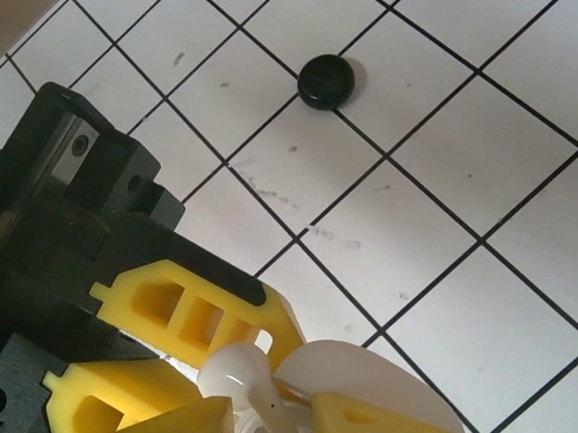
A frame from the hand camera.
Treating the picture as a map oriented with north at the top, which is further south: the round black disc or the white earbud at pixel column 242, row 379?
the white earbud

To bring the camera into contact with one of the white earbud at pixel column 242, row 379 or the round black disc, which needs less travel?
the white earbud

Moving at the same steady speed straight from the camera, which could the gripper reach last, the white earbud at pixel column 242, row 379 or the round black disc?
the round black disc

